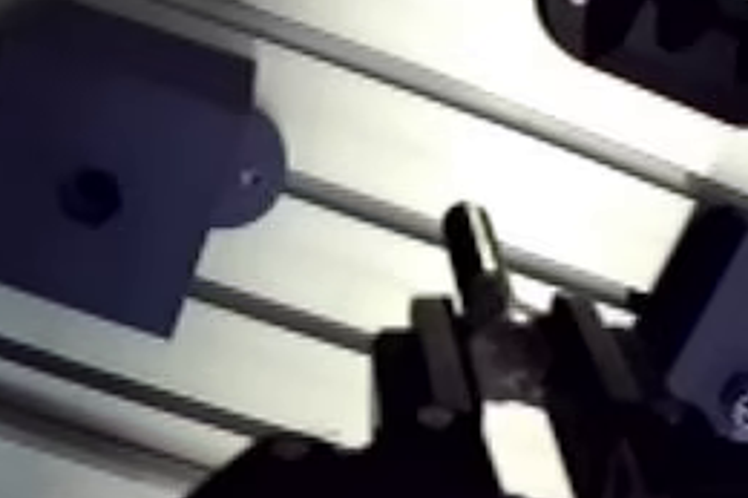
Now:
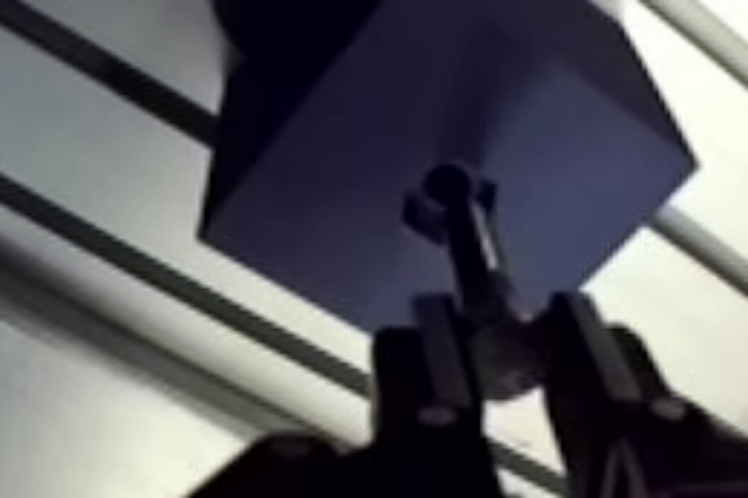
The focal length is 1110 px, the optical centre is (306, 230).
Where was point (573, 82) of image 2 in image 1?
[139, 88]
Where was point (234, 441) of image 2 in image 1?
[97, 473]
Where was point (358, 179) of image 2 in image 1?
[28, 196]
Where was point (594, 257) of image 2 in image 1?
[210, 212]
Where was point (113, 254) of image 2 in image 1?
out of view
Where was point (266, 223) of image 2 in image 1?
out of view
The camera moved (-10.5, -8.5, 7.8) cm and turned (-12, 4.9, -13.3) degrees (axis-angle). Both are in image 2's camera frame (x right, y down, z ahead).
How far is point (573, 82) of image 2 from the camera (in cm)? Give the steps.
In image 1: (139, 88)
Lens distortion: too large to triangulate
Estimated depth ≈ 20.6 cm
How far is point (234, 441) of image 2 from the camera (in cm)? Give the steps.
In image 1: (97, 473)
Lens distortion: small
With the camera's turn undone = (97, 473) rotated by (12, -4.9, 13.3) degrees = (-22, 176)
Shift in y = 176 - 441 = -265 px
Pixels from centre = 176 - 230 = -54 px
Depth = (focal length × move down - pixels from centre × move ahead) / shift = (1110 × (-8.5) - (-54) × 7.8) / (-265) = (-9435 - (-421.2)) / (-265) = -9013.8 / (-265) = 34.0 cm
